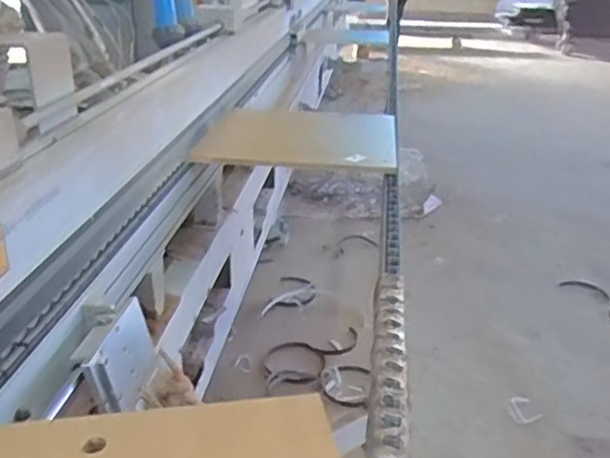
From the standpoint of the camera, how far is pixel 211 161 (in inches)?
73.94

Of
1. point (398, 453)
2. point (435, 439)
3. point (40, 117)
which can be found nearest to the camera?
point (398, 453)

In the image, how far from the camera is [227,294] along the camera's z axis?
7.764ft

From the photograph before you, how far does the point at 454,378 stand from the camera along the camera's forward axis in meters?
2.439

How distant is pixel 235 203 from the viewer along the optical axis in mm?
2599

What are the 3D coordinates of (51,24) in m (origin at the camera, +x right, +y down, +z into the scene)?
(-0.613, -0.495, 1.573)

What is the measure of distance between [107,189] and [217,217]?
0.934 metres

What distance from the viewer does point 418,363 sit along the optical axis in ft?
8.022

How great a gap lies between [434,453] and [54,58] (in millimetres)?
1573

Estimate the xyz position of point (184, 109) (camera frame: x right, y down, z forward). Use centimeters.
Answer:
(-32.1, -31.8, 173.2)

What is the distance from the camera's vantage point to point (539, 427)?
224.4 cm

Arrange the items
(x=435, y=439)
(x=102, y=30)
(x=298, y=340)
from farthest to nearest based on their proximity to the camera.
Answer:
(x=298, y=340), (x=435, y=439), (x=102, y=30)

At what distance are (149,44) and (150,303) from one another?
31.07 inches

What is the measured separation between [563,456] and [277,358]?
1.032m

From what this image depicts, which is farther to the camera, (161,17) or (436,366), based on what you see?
(436,366)

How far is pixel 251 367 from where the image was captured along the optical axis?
7.716 ft

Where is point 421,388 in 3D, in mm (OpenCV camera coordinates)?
(412, 561, 2293)

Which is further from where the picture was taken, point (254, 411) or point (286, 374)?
point (286, 374)

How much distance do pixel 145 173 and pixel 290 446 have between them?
0.861 meters

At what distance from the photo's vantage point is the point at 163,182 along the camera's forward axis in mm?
1546

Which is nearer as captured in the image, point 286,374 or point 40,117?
point 40,117

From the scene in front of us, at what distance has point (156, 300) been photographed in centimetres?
159.2

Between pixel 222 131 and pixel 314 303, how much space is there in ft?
4.014
